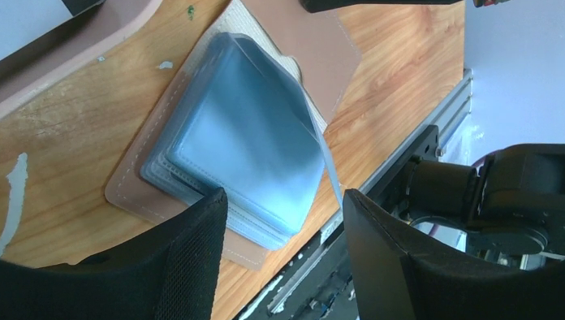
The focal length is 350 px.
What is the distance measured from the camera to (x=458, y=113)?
53.0 cm

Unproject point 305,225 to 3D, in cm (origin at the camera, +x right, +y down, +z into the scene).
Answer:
(1.6, 4.4, 23.6)

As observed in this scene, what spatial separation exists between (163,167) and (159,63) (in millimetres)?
41

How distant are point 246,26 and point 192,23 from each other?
0.03m

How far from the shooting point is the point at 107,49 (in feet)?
0.26

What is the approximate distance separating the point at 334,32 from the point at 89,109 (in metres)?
0.16

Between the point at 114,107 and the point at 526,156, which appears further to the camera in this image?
the point at 526,156

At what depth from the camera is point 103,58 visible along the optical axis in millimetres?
120

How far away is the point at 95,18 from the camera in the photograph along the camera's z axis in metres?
0.10

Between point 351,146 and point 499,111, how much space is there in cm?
43.5

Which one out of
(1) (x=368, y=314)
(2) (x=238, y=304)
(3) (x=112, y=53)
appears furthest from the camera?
(2) (x=238, y=304)

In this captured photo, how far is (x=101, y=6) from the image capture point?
0.327ft

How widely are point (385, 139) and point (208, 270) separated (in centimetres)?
24.2

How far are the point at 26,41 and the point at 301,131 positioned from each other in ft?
0.42

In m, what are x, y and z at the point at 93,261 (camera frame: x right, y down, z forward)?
(-0.040, 0.021, 0.074)

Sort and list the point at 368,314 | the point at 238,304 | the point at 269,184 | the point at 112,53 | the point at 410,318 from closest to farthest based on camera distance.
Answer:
the point at 410,318, the point at 368,314, the point at 112,53, the point at 269,184, the point at 238,304

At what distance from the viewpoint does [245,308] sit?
203 mm

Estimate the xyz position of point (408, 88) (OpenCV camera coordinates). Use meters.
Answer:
(0.127, -0.072, 0.350)

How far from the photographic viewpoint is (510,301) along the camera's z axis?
4.3 centimetres

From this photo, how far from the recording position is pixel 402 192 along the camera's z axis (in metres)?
0.34

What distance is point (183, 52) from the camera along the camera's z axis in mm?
145

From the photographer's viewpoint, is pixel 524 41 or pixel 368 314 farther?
pixel 524 41

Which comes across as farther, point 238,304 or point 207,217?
point 238,304
